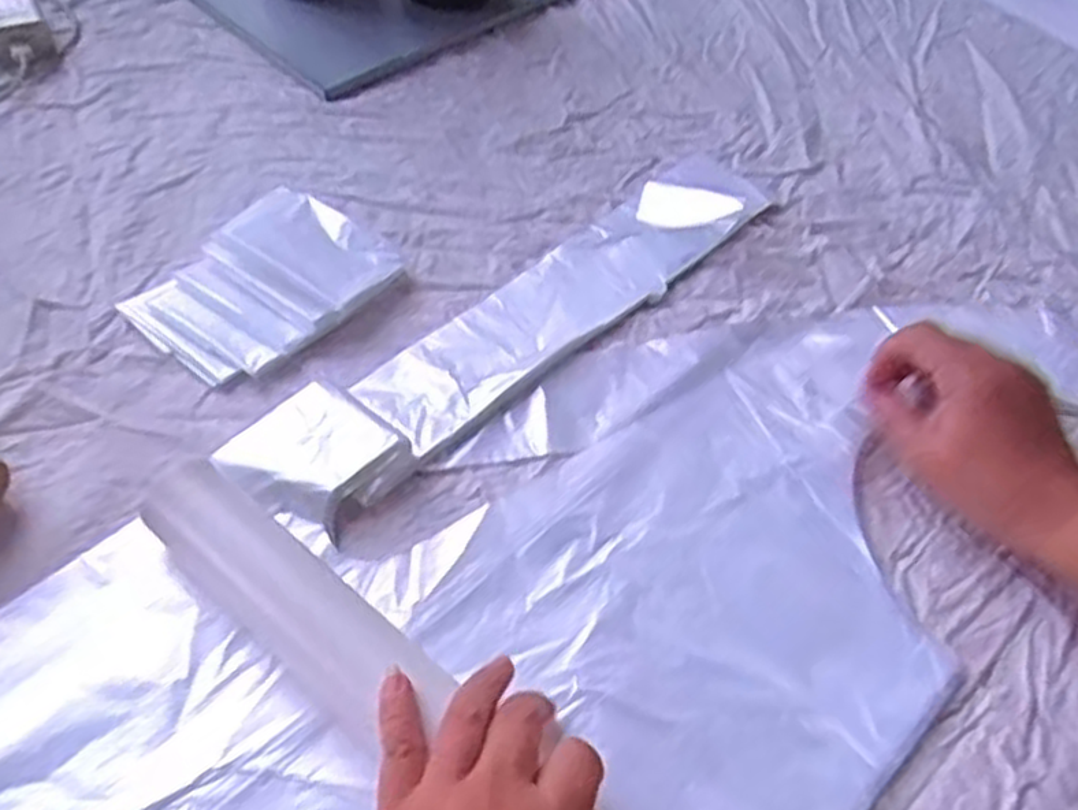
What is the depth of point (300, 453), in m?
0.449
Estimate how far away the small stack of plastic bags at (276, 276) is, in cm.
53.3
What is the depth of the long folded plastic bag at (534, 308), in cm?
55.4
